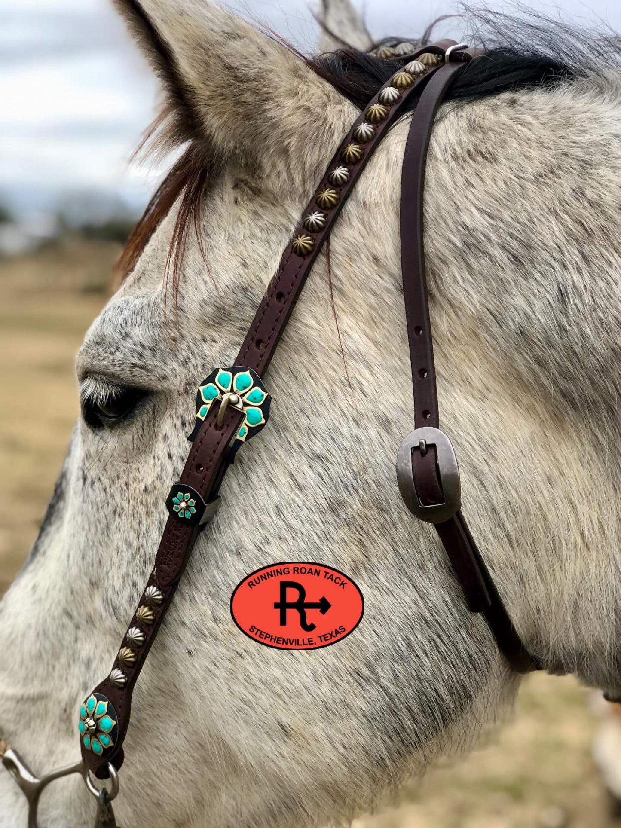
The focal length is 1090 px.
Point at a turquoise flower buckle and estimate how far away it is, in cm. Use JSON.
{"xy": [235, 396], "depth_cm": 62.8}
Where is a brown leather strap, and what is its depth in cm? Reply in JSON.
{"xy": [256, 359], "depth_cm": 63.0}
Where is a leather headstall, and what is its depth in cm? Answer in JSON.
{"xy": [248, 398], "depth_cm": 62.9}
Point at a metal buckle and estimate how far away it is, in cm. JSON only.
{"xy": [443, 474], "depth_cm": 59.9}
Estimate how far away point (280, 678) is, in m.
0.645
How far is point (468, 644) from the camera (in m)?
0.638
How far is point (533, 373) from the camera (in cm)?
62.0
